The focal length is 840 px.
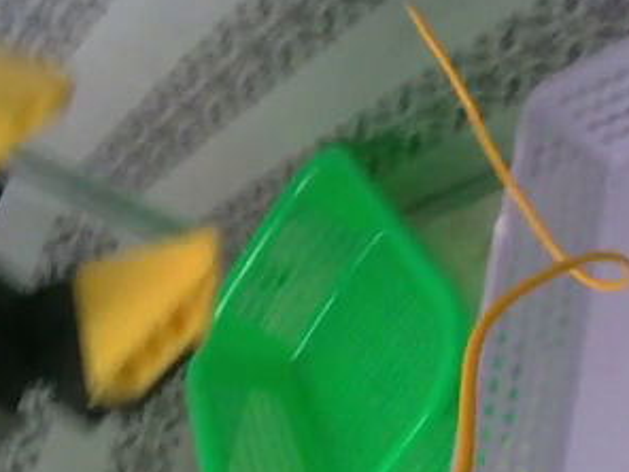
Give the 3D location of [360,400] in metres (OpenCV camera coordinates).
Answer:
(0.039, 0.140, 0.708)

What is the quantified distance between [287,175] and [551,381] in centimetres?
40.8

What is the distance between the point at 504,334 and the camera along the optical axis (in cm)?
48.5

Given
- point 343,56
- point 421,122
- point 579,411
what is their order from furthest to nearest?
point 421,122 > point 343,56 > point 579,411

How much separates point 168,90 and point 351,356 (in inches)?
10.96

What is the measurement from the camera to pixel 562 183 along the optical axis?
1.767 feet

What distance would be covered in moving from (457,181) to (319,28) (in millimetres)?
205

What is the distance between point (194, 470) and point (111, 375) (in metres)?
0.669

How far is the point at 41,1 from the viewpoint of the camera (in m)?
0.700

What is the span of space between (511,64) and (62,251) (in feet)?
1.726

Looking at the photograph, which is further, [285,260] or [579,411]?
[285,260]

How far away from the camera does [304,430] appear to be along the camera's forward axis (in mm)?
758

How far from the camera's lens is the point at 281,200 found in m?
0.795

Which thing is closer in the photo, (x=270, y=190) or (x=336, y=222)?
(x=336, y=222)

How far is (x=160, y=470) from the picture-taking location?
90.7 cm

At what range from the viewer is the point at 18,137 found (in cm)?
24.3

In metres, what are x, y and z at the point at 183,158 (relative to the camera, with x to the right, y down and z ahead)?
(-0.124, -0.073, 0.857)

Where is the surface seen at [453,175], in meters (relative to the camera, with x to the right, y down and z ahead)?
(0.127, -0.055, 0.758)

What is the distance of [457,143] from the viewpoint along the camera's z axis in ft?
2.347

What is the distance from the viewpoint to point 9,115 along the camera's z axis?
23.9 cm

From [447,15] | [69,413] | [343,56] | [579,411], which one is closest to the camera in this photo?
[69,413]

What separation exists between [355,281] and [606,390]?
1.161ft

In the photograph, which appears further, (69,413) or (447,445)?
(447,445)
